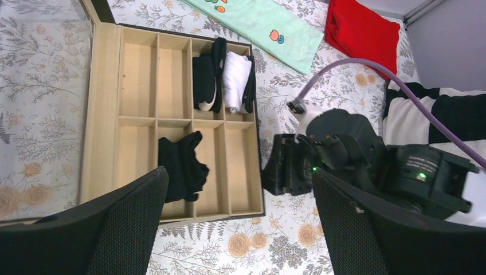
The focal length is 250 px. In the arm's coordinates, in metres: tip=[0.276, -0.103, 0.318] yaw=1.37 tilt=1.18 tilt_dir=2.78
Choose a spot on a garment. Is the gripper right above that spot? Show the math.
Garment: pixel (238, 64)
Going straight down, the gripper lands at: (184, 194)
Gap right in the image ~ 0.078 m
Gap up in the image ~ 0.231 m
Image right, in the arm's axes = (cos(yaw), sin(yaw)) = (cos(1.37), sin(1.37)) = (0.199, 0.980)
Image up, in the arm's axes = (-sin(yaw), cos(yaw)) = (-0.980, 0.199)
Move = gap right * image right + gap up * image up = 0.078 * (0.199, 0.980) + 0.231 * (-0.980, 0.199) = (-0.211, 0.122) m
New position = tip + move = (0.276, -0.103) + (-0.211, 0.122) = (0.065, 0.019) m
Length of the move = sqrt((-0.211)**2 + 0.122**2) = 0.244 m
Lined up (within 0.02 m)? 0.244 >= 0.02, so no
